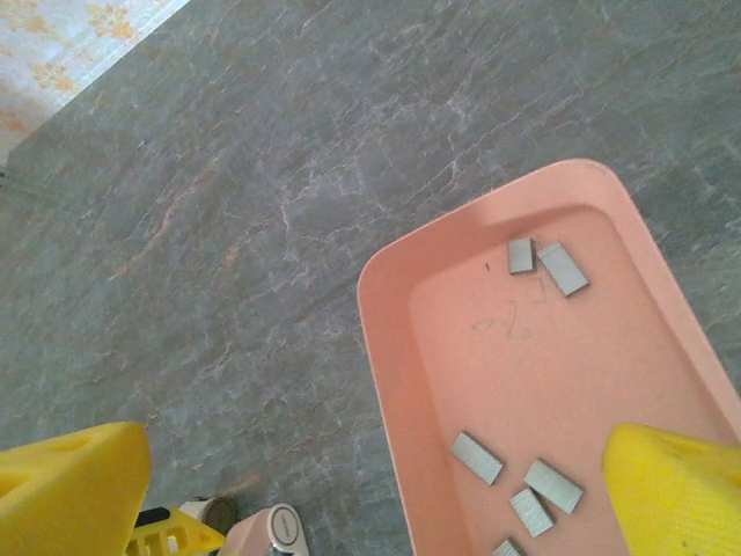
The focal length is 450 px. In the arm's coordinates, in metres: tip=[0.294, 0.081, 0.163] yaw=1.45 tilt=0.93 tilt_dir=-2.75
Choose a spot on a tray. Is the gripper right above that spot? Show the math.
Tray: pixel (382, 348)
Spot straight below the gripper: (550, 430)
Gap right in the image: about -0.069 m
Gap up in the image: about 0.040 m
Image right, in the arm's axes = (cos(yaw), sin(yaw)) = (cos(1.45), sin(1.45)) = (0.121, 0.993)
Image up, in the arm's axes = (-sin(yaw), cos(yaw)) = (-0.993, 0.121)
Move = gap right * image right + gap up * image up = -0.069 * (0.121, 0.993) + 0.040 * (-0.993, 0.121) = (-0.048, -0.064) m
Goal = tip + move = (0.294, 0.081) + (-0.048, -0.064) = (0.246, 0.017) m
Distance to move = sqrt((-0.048)^2 + (-0.064)^2) = 0.080 m
Lined up (within 0.02 m)? 0.080 >= 0.02, so no
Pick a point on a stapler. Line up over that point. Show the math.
Stapler: pixel (271, 533)
Spot straight below the gripper: (550, 430)
Gap right in the image: about -0.152 m
Gap up in the image: about -0.056 m
Image right, in the arm's axes = (cos(yaw), sin(yaw)) = (cos(1.45), sin(1.45)) = (0.121, 0.993)
Image up, in the arm's axes = (-sin(yaw), cos(yaw)) = (-0.993, 0.121)
Move = gap right * image right + gap up * image up = -0.152 * (0.121, 0.993) + (-0.056) * (-0.993, 0.121) = (0.037, -0.158) m
Goal = tip + move = (0.294, 0.081) + (0.037, -0.158) = (0.331, -0.077) m
Distance to move = sqrt(0.037^2 + (-0.158)^2) = 0.162 m
Already lined up (within 0.02 m)? 0.162 >= 0.02, so no
